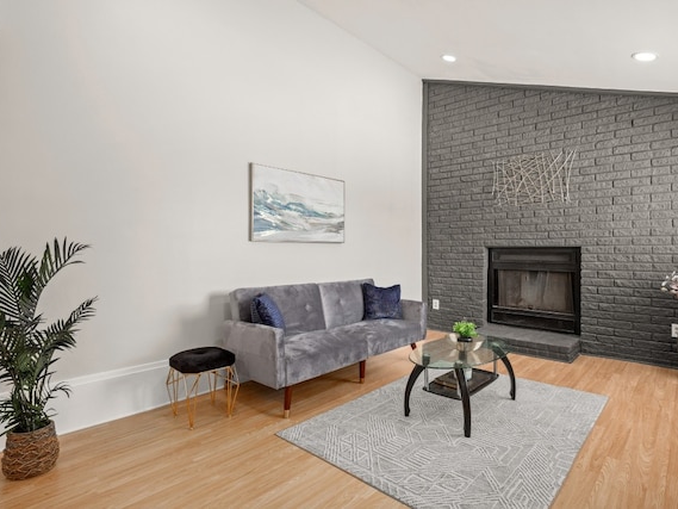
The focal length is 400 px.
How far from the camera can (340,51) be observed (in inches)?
167

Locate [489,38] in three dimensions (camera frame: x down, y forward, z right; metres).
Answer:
(-1.90, 3.51, 1.32)

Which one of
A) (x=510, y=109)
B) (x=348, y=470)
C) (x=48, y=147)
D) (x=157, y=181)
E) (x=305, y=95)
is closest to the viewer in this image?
(x=348, y=470)

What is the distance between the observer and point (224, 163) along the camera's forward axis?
328 cm

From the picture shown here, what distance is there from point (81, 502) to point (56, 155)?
192cm

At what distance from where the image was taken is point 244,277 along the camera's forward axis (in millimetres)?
3445

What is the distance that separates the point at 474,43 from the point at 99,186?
3379mm

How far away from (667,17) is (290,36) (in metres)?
2.84

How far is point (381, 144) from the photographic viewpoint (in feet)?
15.9

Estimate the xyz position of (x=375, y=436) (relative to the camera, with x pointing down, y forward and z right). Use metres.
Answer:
(1.09, 2.39, 0.22)

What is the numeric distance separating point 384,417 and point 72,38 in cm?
311

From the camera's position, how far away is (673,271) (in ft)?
12.0

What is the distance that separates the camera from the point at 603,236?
405cm

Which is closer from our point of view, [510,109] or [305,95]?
[305,95]

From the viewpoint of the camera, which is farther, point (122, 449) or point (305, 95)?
point (305, 95)

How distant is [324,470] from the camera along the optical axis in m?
2.06

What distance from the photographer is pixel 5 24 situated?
229 cm

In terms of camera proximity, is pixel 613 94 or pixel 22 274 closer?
pixel 22 274

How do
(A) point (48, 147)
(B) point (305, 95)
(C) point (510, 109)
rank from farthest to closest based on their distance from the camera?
(C) point (510, 109), (B) point (305, 95), (A) point (48, 147)

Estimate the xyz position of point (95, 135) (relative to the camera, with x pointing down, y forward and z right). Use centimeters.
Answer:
(-77, 261, -157)

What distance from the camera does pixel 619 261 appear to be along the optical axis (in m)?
3.96

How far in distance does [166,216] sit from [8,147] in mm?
945

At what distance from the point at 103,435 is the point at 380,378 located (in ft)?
6.78
